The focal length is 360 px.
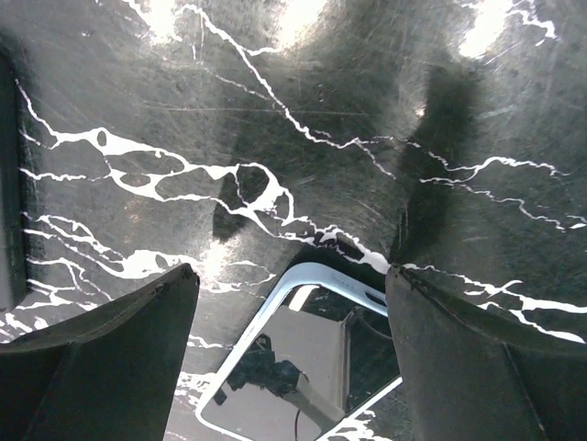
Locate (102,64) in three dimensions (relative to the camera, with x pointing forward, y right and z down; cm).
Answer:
(12.5, -6.7, -5.6)

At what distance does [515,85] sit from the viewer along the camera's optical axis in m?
0.106

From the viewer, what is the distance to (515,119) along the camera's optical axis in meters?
0.111

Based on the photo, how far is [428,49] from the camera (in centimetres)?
10.5

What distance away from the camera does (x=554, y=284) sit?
0.463ft

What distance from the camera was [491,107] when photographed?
111 millimetres

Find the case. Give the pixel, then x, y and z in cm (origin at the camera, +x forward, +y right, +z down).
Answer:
(341, 276), at (14.8, 2.0, 2.1)

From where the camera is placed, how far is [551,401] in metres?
0.056

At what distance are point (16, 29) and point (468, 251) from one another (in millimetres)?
183

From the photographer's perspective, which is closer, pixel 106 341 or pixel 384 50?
pixel 106 341

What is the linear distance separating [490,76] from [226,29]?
8.2 centimetres

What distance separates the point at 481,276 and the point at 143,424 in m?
0.131

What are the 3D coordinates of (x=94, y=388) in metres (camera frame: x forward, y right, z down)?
(0.072, -0.040, 0.033)

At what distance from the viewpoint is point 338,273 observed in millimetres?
148

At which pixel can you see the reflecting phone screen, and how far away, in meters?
[303, 367], 0.180 meters

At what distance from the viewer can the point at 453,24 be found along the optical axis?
0.101 m

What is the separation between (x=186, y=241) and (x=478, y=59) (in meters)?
0.130

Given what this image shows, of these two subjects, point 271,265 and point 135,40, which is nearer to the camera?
point 135,40

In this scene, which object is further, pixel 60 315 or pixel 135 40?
pixel 60 315
